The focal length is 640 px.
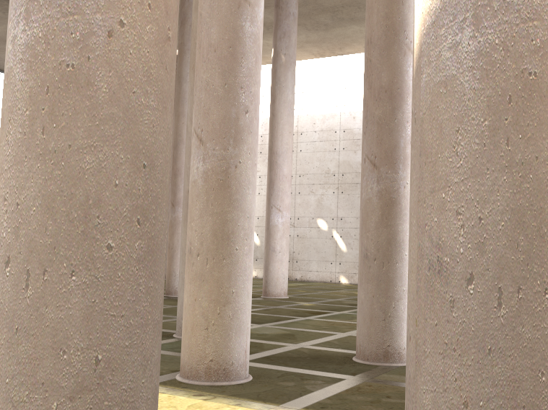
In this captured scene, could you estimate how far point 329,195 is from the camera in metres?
30.7

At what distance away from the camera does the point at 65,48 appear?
2.84 m

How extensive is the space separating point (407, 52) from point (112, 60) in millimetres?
6843

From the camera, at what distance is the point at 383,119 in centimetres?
894

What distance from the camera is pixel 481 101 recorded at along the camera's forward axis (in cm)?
265

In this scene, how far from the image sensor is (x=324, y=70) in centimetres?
3136

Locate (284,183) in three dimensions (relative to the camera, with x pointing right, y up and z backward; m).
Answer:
(0.35, 0.69, -20.34)

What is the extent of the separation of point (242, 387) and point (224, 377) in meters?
0.25

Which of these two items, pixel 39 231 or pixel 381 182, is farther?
pixel 381 182

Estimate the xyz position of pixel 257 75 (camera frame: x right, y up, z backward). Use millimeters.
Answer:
(-196, 1556, -7673)

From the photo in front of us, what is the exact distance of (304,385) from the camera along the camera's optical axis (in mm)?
7251

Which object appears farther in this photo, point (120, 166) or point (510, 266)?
point (120, 166)

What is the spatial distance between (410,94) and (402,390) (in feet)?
13.6

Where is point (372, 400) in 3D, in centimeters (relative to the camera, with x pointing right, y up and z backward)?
(102, -203, -662)

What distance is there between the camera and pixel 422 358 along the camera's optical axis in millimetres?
2769

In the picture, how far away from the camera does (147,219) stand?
118 inches

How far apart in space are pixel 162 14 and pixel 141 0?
13 centimetres

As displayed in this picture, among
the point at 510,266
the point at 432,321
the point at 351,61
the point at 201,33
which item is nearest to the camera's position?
the point at 510,266

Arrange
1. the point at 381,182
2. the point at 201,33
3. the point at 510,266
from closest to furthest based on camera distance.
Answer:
the point at 510,266 < the point at 201,33 < the point at 381,182

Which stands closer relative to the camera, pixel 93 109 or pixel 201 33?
pixel 93 109

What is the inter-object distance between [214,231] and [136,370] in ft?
14.5

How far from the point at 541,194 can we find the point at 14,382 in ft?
7.67

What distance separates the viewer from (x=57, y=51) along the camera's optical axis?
2845mm
